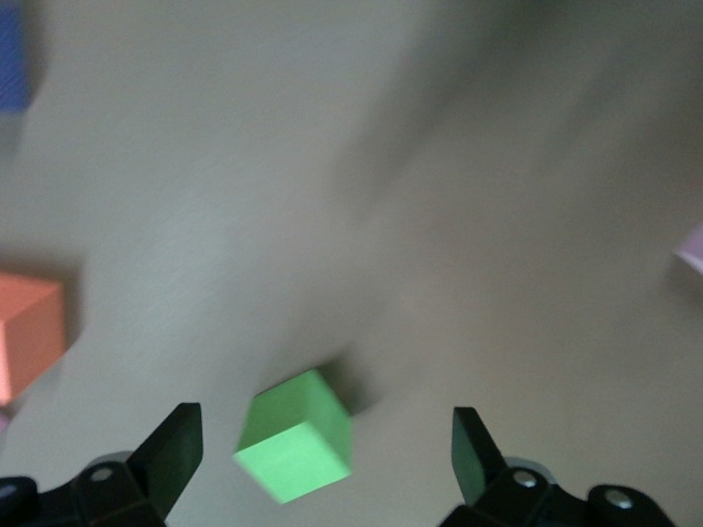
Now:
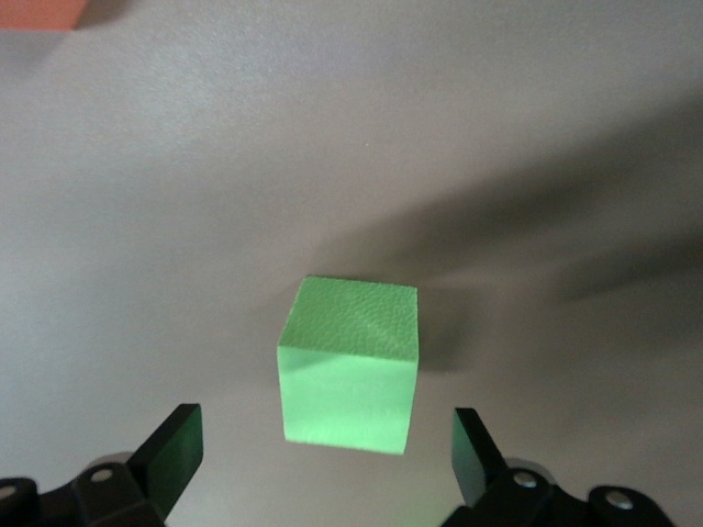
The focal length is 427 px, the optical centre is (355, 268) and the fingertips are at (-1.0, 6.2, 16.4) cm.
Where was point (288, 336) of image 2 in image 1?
[245, 441]
